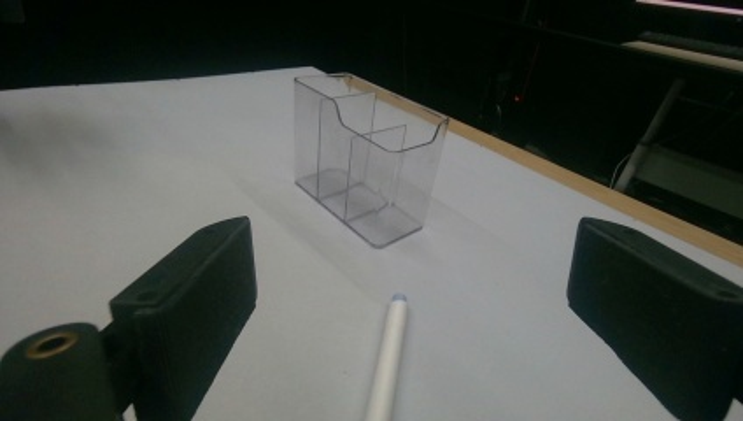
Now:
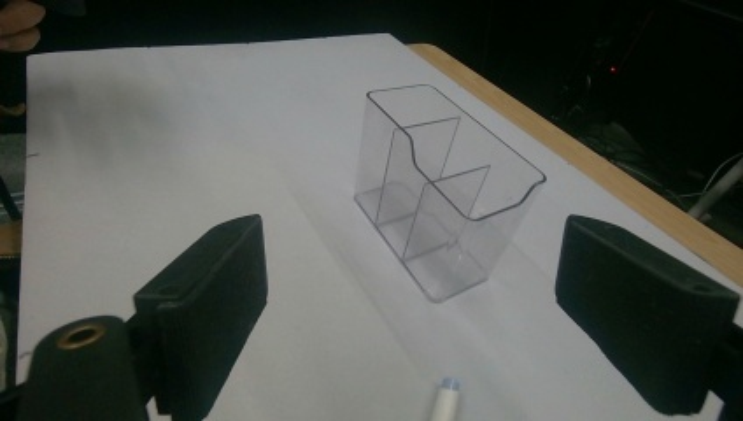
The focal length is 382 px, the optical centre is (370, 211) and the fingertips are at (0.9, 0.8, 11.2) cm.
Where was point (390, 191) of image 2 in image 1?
[327, 175]
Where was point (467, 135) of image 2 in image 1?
[384, 107]
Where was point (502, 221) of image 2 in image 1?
[420, 157]
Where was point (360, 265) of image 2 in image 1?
[307, 231]
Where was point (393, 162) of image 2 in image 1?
[324, 138]
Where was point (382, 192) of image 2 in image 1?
[319, 176]
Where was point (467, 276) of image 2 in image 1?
[403, 226]
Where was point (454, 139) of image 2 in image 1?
[375, 110]
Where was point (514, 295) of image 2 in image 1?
[447, 238]
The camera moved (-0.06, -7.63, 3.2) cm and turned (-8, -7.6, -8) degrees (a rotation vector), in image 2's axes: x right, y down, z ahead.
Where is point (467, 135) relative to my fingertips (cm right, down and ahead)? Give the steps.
Match in image 1: (384, 107)
Lens distortion: small
With the camera's turn undone = (384, 107) rotated by (8, 7.6, 8) degrees = (457, 52)
Shift in y = 52 − 135 = -83 px
Pixels from centre = 52 − 211 = -159 px
Depth = (focal length × move down − pixels from centre × move ahead) ÷ shift = (382 × (-7.63) − (-159) × 3.2) ÷ (-83) = (-2914.66 − (-508.8)) ÷ (-83) = -2405.86 ÷ (-83) = 29.0 cm
Right of the camera = (x − centre x) × depth ÷ focal length = (467 − 370) × 29.0 ÷ 382 = 7.4 cm
Down from the camera = (y − centre y) × depth ÷ focal length = (135 − 211) × 29.0 ÷ 382 = -5.8 cm
Offset = (right, down, depth) − fingertips = (7.4, -5.8, 29.0) − (0.9, 0.8, 11.2) = (6.5, -6.6, 17.8) cm
Between the fingers? no
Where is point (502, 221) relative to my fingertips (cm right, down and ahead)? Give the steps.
Match in image 1: (420, 157)
Lens distortion: small
With the camera's turn undone = (420, 157) rotated by (8, 7.6, 8) degrees = (486, 111)
Shift in y = 111 − 221 = -110 px
Pixels from centre = 111 − 211 = -100 px
Depth = (focal length × move down − pixels from centre × move ahead) ÷ shift = (382 × (-7.63) − (-100) × 3.2) ÷ (-110) = (-2914.66 − (-320)) ÷ (-110) = -2594.66 ÷ (-110) = 23.6 cm
Right of the camera = (x − centre x) × depth ÷ focal length = (502 − 370) × 23.6 ÷ 382 = 8.2 cm
Down from the camera = (y − centre y) × depth ÷ focal length = (221 − 211) × 23.6 ÷ 382 = 0.6 cm
Offset = (right, down, depth) − fingertips = (8.2, 0.6, 23.6) − (0.9, 0.8, 11.2) = (7.3, -0.2, 12.4) cm
Between the fingers? no
